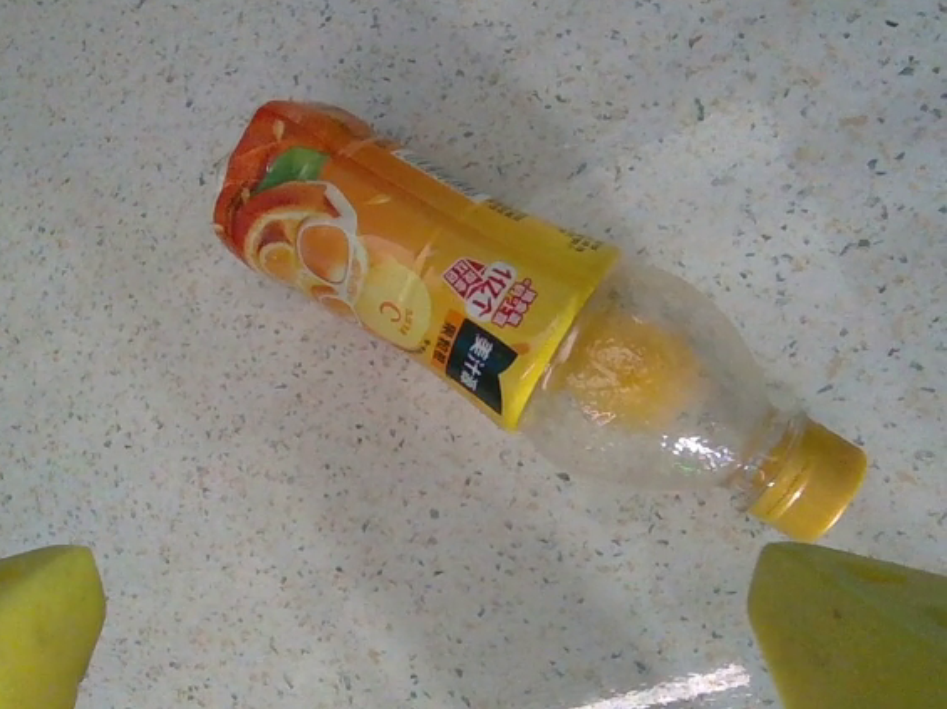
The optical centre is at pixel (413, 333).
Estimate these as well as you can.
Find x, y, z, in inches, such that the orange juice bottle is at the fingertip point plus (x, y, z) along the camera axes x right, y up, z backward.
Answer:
(1.7, 1.2, -3.0)
